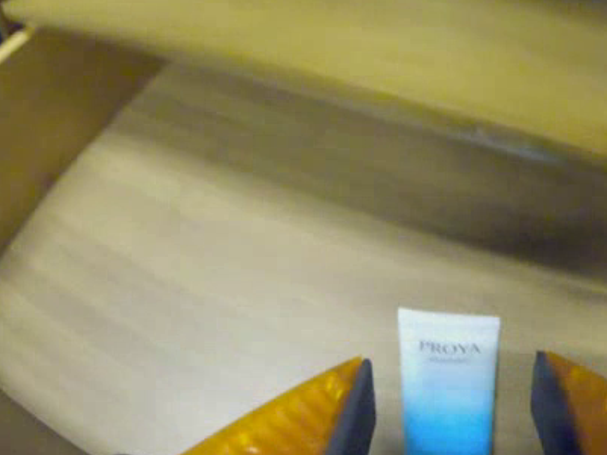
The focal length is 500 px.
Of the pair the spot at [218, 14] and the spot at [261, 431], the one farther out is the spot at [218, 14].
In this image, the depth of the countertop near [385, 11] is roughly 18.5 cm.
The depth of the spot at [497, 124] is 14.3 cm.
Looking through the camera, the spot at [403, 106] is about 15.4 cm away.
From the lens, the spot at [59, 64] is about 26.9 cm away.
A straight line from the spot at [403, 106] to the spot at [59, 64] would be 23.4 cm long.
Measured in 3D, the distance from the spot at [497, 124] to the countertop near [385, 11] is 8.3 cm.
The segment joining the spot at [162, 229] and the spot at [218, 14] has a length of 14.3 cm.
